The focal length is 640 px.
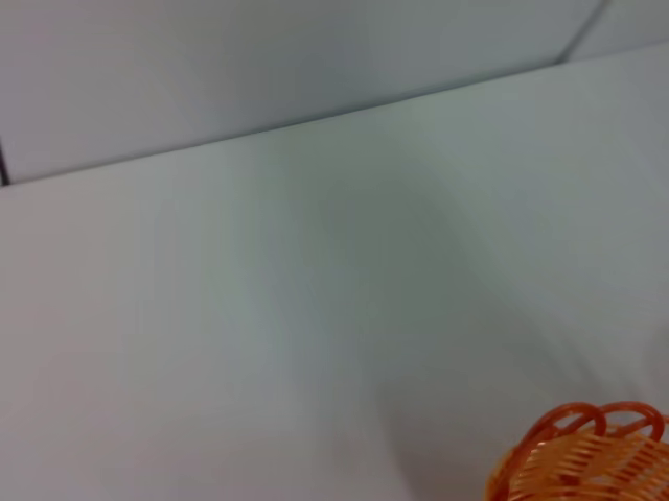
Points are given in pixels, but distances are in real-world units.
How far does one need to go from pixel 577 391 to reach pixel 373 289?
12.1 cm

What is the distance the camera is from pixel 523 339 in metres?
0.35

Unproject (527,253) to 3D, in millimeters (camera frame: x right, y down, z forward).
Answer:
(119, 0, 379)

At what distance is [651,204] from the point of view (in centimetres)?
42.9

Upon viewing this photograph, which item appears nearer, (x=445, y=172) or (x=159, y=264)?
(x=159, y=264)

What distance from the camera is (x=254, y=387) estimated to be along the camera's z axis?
0.29 meters

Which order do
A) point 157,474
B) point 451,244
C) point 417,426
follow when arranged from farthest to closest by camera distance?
1. point 451,244
2. point 417,426
3. point 157,474

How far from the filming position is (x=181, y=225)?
1.072ft

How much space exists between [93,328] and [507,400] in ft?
0.67

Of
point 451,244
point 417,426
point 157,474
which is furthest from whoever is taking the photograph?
point 451,244

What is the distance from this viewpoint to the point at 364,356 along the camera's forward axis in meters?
0.32

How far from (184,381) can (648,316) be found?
27.1cm

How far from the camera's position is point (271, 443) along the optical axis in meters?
0.28

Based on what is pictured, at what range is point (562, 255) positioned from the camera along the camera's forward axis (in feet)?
1.27

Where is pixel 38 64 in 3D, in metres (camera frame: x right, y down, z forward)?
(-0.120, -0.079, 0.266)

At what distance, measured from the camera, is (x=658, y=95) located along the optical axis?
49.0 cm

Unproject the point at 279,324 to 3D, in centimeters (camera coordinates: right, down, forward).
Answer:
(-2.4, 3.5, 31.5)

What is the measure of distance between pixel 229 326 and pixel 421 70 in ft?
0.66

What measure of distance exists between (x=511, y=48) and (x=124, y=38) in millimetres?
259

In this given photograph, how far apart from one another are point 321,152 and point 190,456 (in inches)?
7.33

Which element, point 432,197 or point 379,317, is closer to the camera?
point 379,317

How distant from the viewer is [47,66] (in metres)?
0.27
